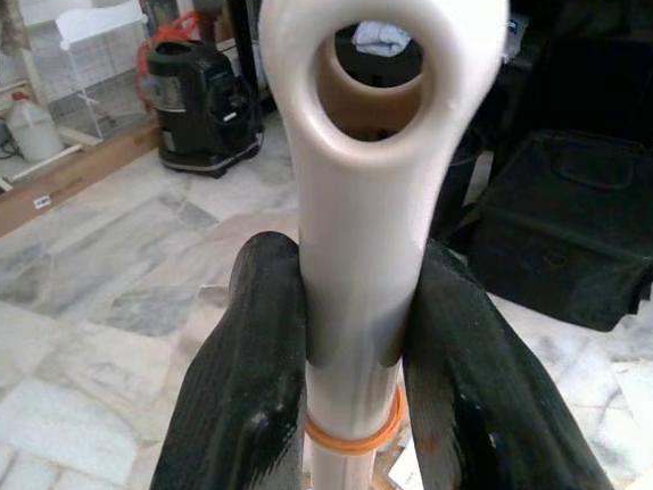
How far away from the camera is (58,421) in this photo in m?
0.91

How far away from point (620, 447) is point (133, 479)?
0.87m

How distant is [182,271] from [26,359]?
397 millimetres

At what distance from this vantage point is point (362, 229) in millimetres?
66

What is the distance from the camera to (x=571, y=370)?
3.142 feet

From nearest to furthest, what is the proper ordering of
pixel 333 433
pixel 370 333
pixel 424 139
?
pixel 424 139
pixel 370 333
pixel 333 433

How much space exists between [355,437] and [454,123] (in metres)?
0.08

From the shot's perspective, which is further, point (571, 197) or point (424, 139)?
point (571, 197)

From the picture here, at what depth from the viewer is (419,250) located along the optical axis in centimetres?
7.3

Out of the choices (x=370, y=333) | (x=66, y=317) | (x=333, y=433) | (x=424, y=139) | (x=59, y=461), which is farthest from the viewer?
(x=66, y=317)

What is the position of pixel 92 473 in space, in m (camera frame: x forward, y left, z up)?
(0.834, 0.421, -0.412)

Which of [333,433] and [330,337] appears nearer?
[330,337]

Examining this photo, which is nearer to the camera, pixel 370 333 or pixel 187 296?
pixel 370 333

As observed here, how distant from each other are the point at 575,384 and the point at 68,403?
101.9 centimetres

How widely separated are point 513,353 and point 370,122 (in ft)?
0.13

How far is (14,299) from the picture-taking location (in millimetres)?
1167

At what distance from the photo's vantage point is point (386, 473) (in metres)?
0.78

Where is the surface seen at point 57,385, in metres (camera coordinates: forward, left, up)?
(0.969, 0.566, -0.297)

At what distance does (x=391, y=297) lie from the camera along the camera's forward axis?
0.08 metres

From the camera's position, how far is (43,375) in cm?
98.9

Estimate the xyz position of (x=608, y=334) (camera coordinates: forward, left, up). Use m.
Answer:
(1.026, -0.615, -0.196)

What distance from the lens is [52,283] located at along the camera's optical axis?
120.6 centimetres
